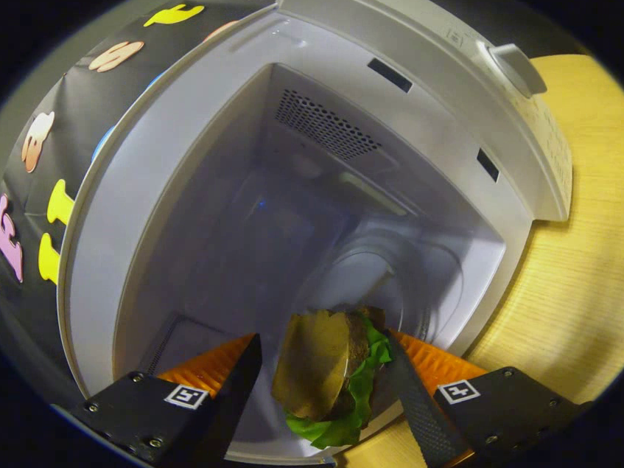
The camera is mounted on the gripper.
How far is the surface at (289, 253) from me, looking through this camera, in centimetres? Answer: about 31.3 centimetres
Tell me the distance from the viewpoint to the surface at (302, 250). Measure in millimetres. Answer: about 316 millimetres
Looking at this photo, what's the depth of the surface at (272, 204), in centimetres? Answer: about 29.6 centimetres
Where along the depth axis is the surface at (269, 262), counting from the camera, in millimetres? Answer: about 310 millimetres
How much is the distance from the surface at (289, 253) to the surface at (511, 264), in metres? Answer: about 0.253 metres
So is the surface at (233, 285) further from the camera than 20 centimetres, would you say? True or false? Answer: true
